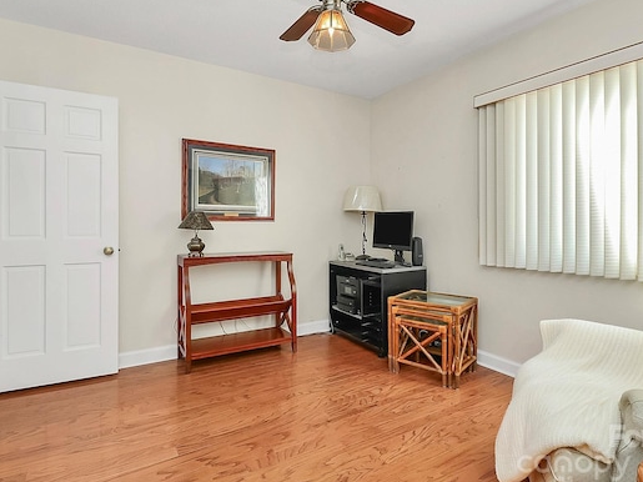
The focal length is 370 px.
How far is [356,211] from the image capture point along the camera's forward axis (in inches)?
160

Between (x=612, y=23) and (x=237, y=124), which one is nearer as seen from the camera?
(x=612, y=23)

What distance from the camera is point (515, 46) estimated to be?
2.60m

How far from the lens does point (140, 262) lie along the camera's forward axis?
10.1 ft

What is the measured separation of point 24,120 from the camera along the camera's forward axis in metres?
2.55

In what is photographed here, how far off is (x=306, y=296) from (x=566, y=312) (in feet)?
7.45

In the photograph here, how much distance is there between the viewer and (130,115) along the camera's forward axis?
3.00 m

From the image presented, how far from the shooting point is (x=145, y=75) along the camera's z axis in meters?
3.04

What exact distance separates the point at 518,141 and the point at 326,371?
7.29 feet

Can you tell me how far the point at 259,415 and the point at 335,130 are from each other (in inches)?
112

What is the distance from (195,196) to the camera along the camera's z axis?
3.24 metres

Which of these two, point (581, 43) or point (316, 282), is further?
point (316, 282)

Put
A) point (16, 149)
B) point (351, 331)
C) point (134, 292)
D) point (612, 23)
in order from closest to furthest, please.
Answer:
point (612, 23)
point (16, 149)
point (134, 292)
point (351, 331)

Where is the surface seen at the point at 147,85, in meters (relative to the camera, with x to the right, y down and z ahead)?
(-1.41, -1.27, 3.05)

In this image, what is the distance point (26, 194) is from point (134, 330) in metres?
1.24

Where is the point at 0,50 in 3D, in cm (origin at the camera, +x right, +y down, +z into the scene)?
(-218, -130, 260)

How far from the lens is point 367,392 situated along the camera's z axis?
98.0 inches

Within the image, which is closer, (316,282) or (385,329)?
(385,329)

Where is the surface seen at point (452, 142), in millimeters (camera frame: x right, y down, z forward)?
(1134, -846, 3120)

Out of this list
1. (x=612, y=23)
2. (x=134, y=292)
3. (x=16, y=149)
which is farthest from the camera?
(x=134, y=292)

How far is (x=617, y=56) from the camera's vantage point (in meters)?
2.01

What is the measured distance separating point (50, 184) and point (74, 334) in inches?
41.8

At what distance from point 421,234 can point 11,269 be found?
124 inches
